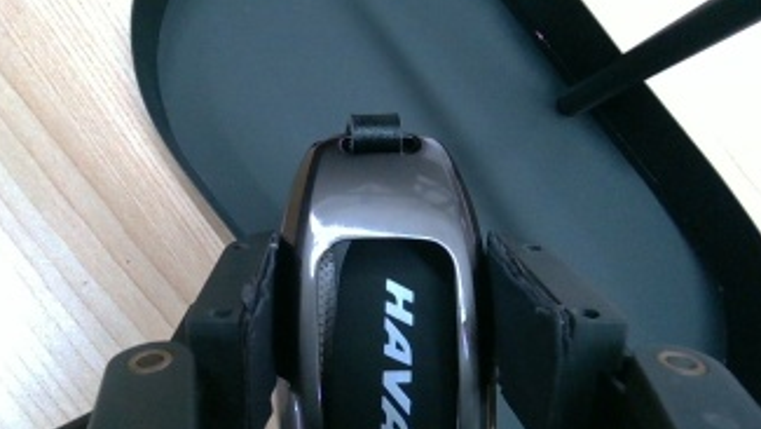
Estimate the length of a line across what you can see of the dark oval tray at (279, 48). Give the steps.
Real span ≈ 24.8 cm
Edge pixels: (134, 8), (753, 226)
Apparent span = √((753 - 134)² + (226 - 8)²) = 656 px
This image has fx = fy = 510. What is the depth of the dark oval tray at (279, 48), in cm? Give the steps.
Distance = focal length · real span / apparent span = 510 · 24.8 / 656 = 19.3 cm
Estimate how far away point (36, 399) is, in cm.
19.7
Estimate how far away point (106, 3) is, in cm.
20.5
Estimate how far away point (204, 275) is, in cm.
20.3
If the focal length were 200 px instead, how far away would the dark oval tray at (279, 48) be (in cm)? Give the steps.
Distance = focal length · real span / apparent span = 200 · 24.8 / 656 = 7.6 cm
